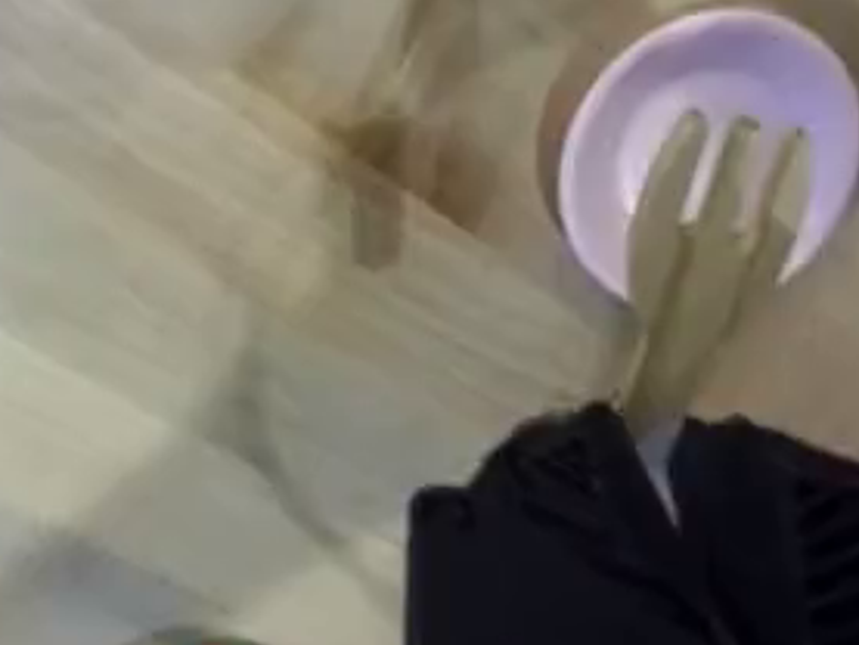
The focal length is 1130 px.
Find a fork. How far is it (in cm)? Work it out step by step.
Location: (705, 258)
Edges: (629, 265), (769, 290)
Size in pixels = sqrt((769 - 629)**2 + (290 - 265)**2) = 142 px
Physical size ~ 2.5 cm
Depth = focal length * physical size / size in pixels = 1130 * 2.5 / 142 = 19.9 cm
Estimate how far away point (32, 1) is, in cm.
26.1
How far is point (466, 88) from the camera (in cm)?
28.2
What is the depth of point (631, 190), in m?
0.294
